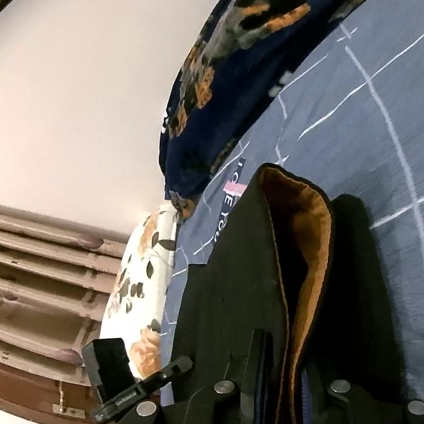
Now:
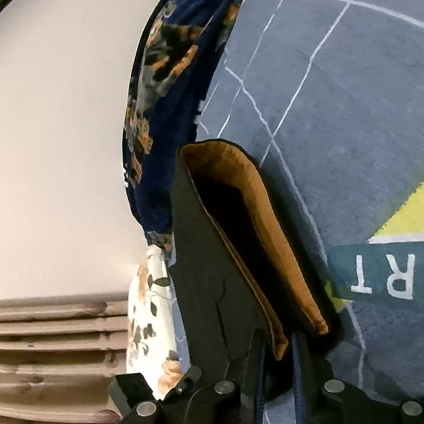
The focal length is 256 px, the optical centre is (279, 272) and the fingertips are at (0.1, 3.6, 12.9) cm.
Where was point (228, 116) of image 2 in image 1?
[332, 110]
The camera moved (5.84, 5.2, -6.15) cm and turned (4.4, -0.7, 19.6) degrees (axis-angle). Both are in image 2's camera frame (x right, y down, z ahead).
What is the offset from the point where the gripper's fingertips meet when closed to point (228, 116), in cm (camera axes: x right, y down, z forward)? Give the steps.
Match in image 1: (332, 110)
Lens distortion: too large to triangulate
Depth ≈ 24.9 cm
Right of the camera ≈ -5.8 cm
Down from the camera ≈ -17.9 cm
From the fingertips = (right, down, depth) - fingertips = (-5.8, -17.9, 24.9) - (0.1, 3.6, 12.9) = (-5.9, -21.5, 12.0) cm
Between the fingers? no
